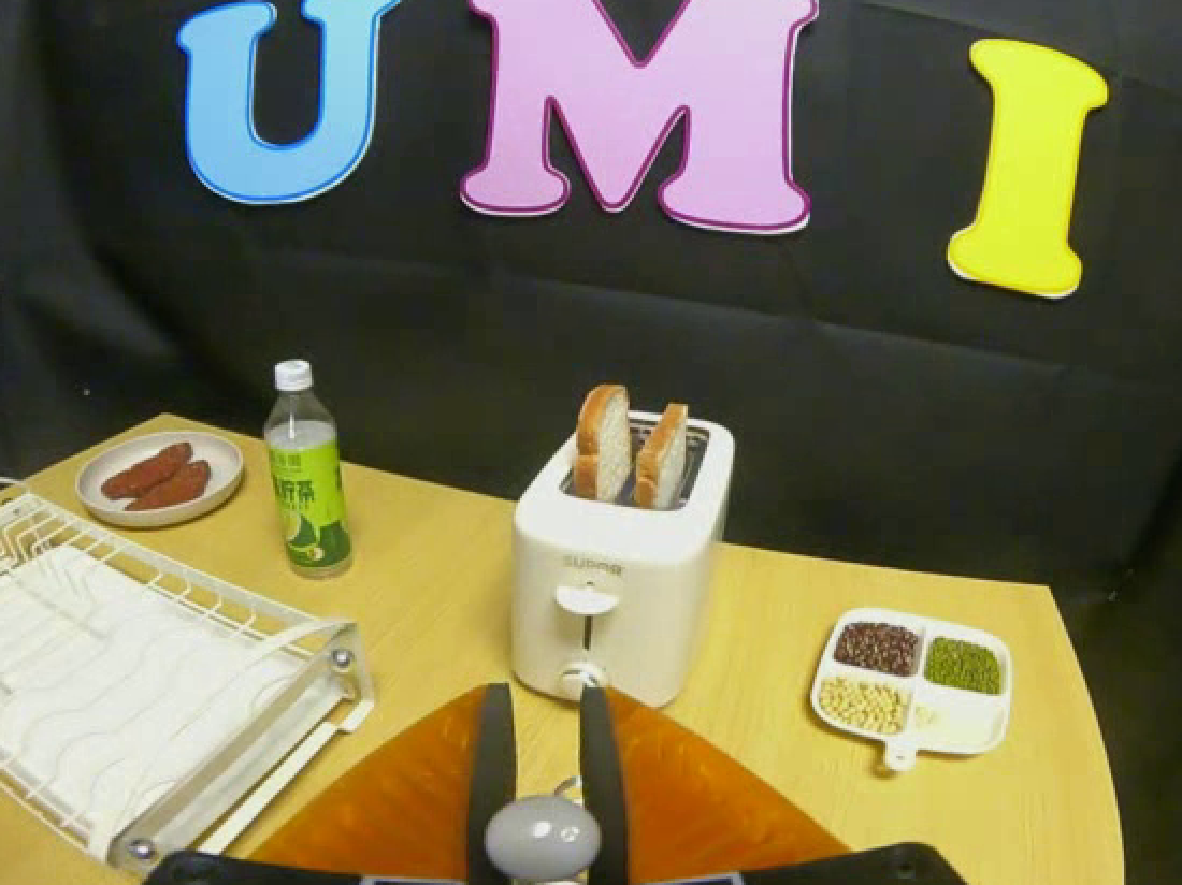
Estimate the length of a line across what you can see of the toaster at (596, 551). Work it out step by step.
Real size ≈ 11.7 cm
Edge pixels: (514, 536), (711, 573)
Size in pixels = √((711 − 514)² + (573 − 536)²) = 200 px
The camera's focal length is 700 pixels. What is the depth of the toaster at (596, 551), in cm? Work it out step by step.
Depth = focal length × real size ÷ size in pixels = 700 × 11.7 ÷ 200 = 40.9 cm
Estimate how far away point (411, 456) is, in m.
0.814
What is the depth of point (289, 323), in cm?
78.8
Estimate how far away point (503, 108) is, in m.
0.633
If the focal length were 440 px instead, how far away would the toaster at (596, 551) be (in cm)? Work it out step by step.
Depth = focal length × real size ÷ size in pixels = 440 × 11.7 ÷ 200 = 25.7 cm
